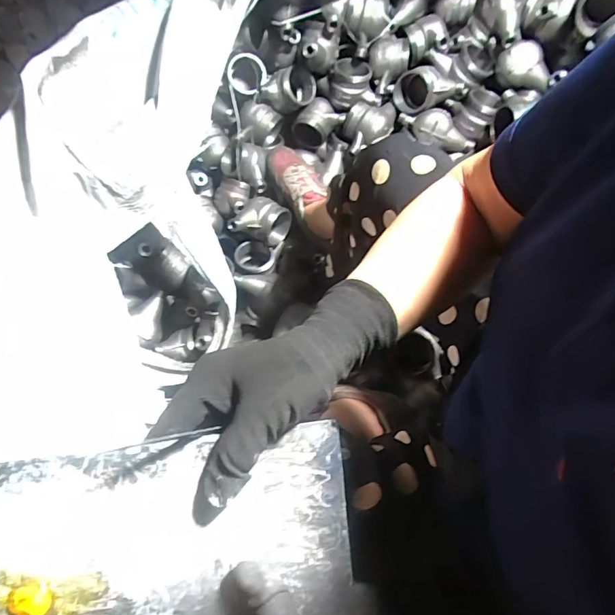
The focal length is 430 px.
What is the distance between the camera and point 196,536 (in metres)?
0.256

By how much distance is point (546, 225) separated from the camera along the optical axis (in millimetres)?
267

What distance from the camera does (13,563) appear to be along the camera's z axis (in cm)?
22.9

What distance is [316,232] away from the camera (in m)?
0.902

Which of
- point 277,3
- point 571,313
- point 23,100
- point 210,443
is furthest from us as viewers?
point 277,3

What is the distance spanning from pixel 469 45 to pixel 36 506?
3.413ft

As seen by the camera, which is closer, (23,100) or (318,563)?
(318,563)

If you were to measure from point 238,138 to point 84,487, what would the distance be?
829mm

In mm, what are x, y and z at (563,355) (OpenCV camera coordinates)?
(133, 25, 235)

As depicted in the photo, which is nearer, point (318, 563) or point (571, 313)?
point (571, 313)

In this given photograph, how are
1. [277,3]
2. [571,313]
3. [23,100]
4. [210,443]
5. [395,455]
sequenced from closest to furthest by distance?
[571,313] < [210,443] < [395,455] < [23,100] < [277,3]

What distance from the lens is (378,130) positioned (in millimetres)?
931

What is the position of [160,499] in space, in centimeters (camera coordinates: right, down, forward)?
(-8.9, 11.6, 25.2)

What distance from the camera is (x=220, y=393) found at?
0.260 meters

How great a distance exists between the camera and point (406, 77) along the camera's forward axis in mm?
921

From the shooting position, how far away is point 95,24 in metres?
0.662

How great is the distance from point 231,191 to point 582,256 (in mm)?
773

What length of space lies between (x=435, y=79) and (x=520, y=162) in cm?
71.6

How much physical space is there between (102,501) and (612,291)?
0.292 meters

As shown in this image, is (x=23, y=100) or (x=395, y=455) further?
(x=23, y=100)

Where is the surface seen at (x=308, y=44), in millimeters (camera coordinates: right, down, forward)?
(-2, -528, 881)

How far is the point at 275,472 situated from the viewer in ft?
0.885

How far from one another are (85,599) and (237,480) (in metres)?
0.111
